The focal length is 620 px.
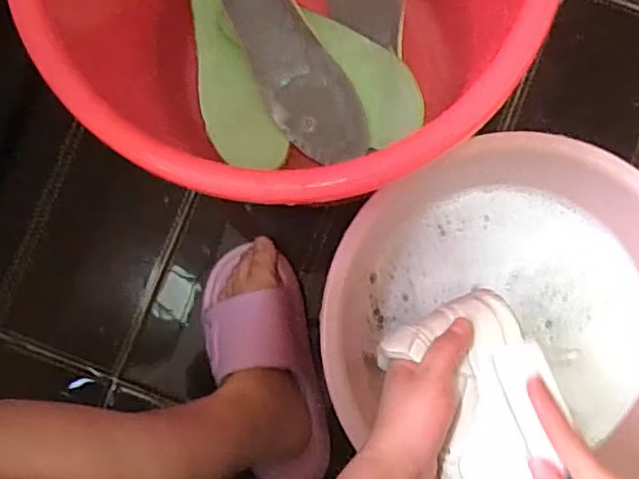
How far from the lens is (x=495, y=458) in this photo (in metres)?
0.425

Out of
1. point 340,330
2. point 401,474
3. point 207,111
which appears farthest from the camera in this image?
point 207,111

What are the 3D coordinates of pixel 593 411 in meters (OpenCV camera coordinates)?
(0.265, 0.166, 0.578)

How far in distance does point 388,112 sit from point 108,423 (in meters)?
0.345

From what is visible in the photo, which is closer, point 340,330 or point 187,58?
point 340,330

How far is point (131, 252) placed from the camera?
2.814 ft

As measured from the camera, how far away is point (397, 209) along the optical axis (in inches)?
24.35

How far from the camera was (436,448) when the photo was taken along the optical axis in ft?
1.355

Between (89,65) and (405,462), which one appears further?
(89,65)

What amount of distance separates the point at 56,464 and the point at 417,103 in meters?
0.390

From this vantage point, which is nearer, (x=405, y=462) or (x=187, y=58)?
(x=405, y=462)

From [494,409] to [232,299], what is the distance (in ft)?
0.930

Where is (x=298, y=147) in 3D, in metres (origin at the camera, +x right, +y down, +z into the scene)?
(-0.019, -0.085, 0.572)

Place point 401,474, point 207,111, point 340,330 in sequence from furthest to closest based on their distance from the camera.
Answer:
point 207,111 > point 340,330 > point 401,474

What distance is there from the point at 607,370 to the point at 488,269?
0.490 feet

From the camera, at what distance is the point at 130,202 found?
840mm

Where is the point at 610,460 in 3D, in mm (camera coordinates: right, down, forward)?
(270, 205, 552)

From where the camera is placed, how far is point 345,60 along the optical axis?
0.559 meters

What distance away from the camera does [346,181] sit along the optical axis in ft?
1.264

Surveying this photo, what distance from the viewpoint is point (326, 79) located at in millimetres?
572

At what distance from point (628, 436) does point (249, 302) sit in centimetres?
38.2

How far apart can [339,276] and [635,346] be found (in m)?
0.300

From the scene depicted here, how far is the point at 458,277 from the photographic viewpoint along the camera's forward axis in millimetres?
614
